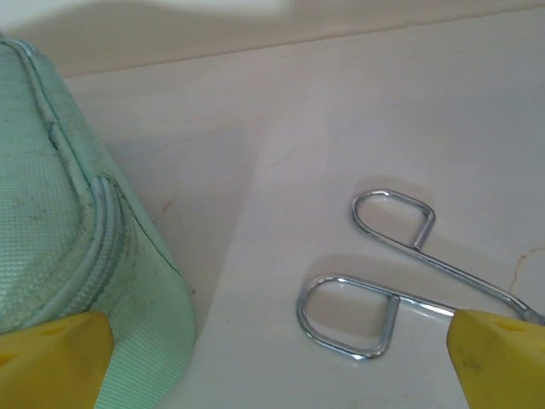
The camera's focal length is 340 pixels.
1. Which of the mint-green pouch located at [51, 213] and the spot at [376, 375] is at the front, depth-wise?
The mint-green pouch located at [51, 213].
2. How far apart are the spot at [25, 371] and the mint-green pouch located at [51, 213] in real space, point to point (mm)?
Approximately 55mm.
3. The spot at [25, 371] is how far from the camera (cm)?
Approximately 6.5cm.
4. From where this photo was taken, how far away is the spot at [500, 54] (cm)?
Approximately 30.6cm.
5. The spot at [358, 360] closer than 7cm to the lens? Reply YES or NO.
NO.
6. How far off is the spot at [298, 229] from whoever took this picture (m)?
Approximately 0.201m.
